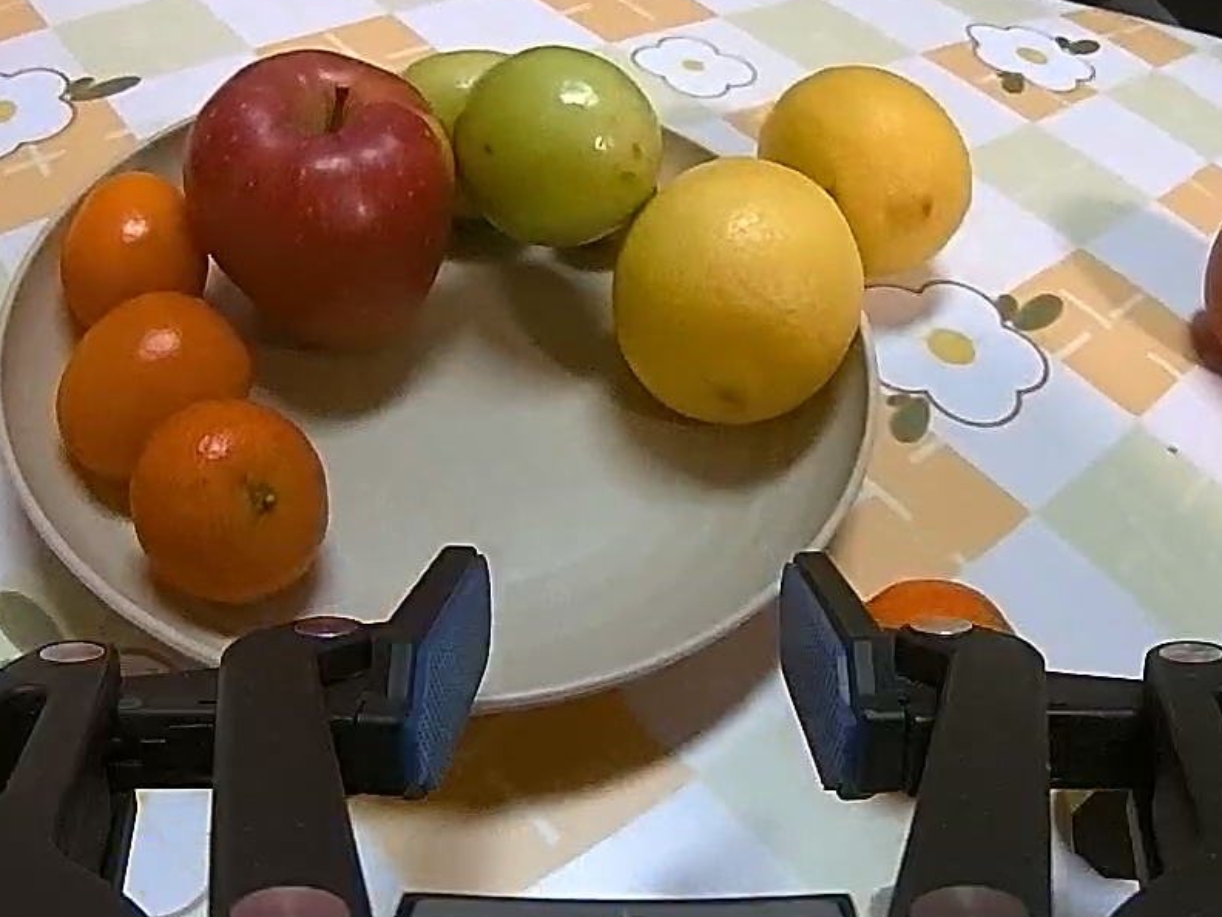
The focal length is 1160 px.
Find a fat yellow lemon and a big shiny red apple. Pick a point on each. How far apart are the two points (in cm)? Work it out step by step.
Fat yellow lemon: pixel (741, 281), depth ~ 23.6 cm
Big shiny red apple: pixel (321, 170), depth ~ 23.2 cm
Gap across the image ~ 8.9 cm
Depth gap = 23.6 - 23.2 = 0.4 cm
Straight-line distance = sqrt(gap across the image**2 + depth gap**2) = sqrt(8.9**2 + 0.4**2) = 8.9 cm
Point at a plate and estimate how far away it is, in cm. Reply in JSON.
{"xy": [638, 531], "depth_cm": 24.1}
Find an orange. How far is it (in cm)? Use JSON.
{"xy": [227, 490], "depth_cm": 19.5}
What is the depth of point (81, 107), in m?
0.335
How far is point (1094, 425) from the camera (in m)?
0.291
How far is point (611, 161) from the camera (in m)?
0.248
